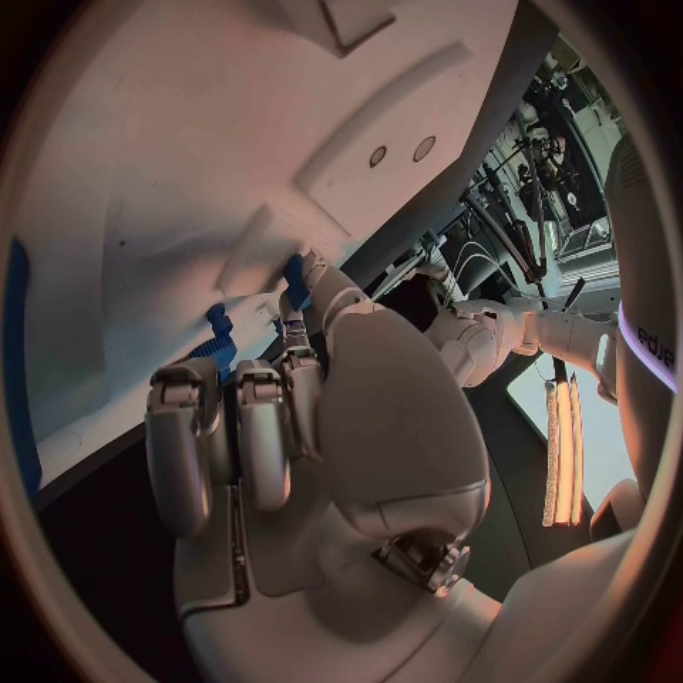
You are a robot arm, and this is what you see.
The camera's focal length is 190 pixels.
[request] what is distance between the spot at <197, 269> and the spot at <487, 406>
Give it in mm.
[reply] 2485 millimeters.
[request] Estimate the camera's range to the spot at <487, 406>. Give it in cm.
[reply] 171.3 centimeters.
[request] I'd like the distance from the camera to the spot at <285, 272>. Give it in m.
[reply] 0.127 meters.
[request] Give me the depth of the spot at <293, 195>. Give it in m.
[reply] 0.086 meters.
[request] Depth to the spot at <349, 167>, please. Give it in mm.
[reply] 83 millimeters.
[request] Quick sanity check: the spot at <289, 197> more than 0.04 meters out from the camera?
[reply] Yes.
